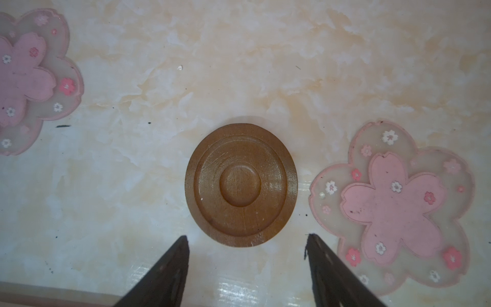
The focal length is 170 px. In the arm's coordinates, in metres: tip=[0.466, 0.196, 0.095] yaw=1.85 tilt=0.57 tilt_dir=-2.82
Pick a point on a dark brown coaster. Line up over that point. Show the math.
Dark brown coaster: pixel (240, 183)
Spot straight below the gripper: (248, 215)
Error right in the image ≈ -0.008 m
Error up in the image ≈ 0.027 m
Image right, in the arm's axes = (cos(yaw), sin(yaw)) = (cos(1.85), sin(1.85)) = (-0.276, 0.961)
Image up, in the arm's axes = (-sin(yaw), cos(yaw)) = (-0.961, -0.276)
Move = error right × image right + error up × image up = -0.008 × (-0.276, 0.961) + 0.027 × (-0.961, -0.276) = (-0.024, -0.015) m
Goal = tip + move = (0.466, 0.196) + (-0.024, -0.015) = (0.442, 0.181) m
Length of the move = √((-0.024)² + (-0.015)²) = 0.028 m
Already lined up (within 0.02 m)? 0.028 ≥ 0.02, so no
